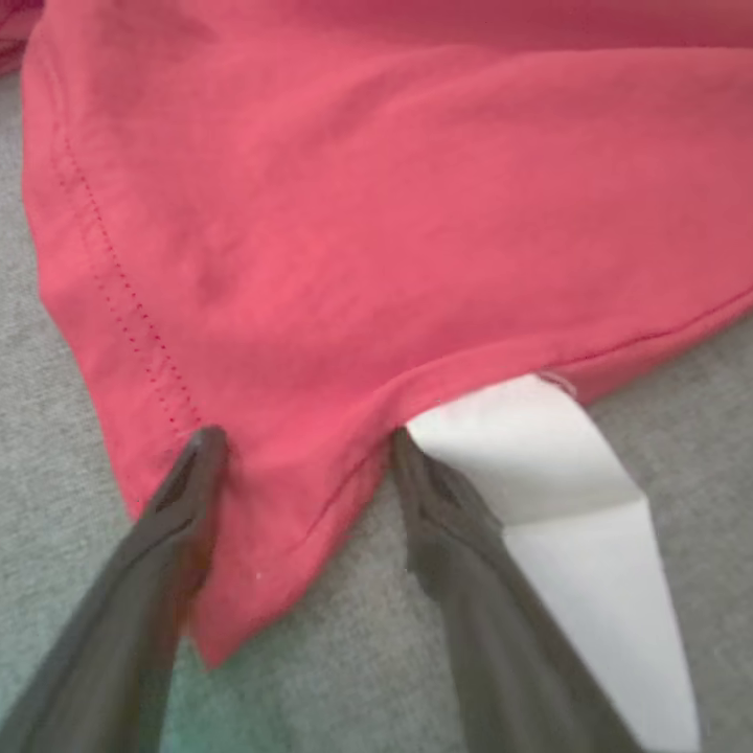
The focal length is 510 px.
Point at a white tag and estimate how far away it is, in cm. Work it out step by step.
Pixel: (512, 435)
Edges: (474, 392), (690, 682)
Apparent size = sqrt((690 - 474)**2 + (682 - 392)**2) = 362 px
True size ~ 6.1 cm
Distance = focal length * true size / apparent size = 510 * 6.1 / 362 = 8.6 cm
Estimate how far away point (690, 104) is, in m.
0.12
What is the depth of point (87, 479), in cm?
9.9
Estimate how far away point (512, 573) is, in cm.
7.1
